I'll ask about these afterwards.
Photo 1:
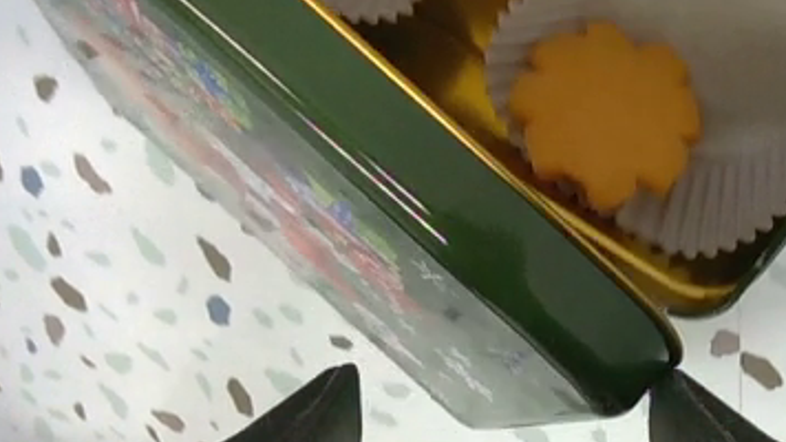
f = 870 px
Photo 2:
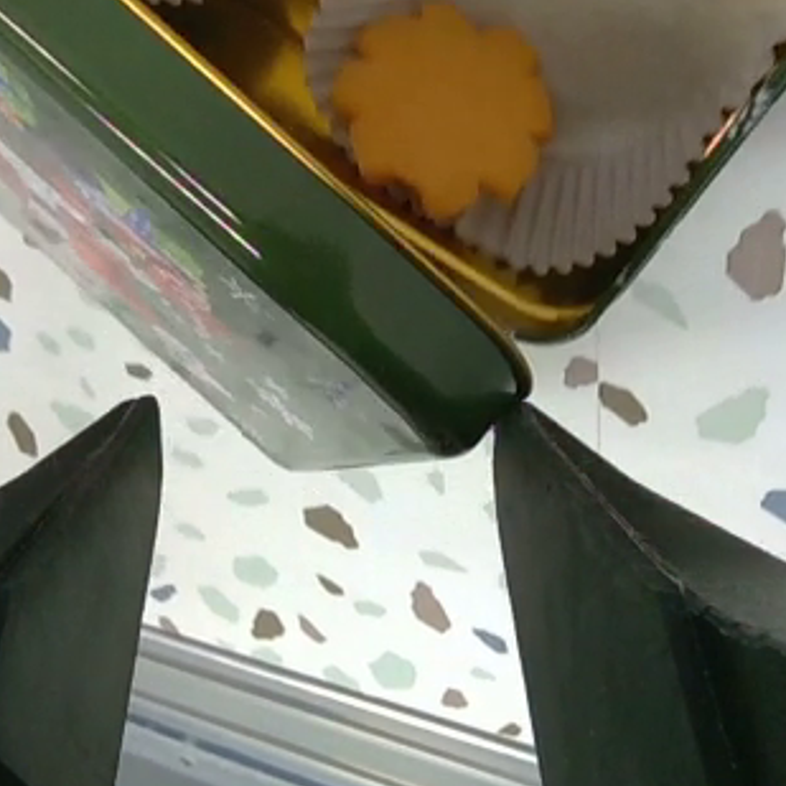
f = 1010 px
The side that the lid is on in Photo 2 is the left.
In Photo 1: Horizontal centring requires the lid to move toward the right.
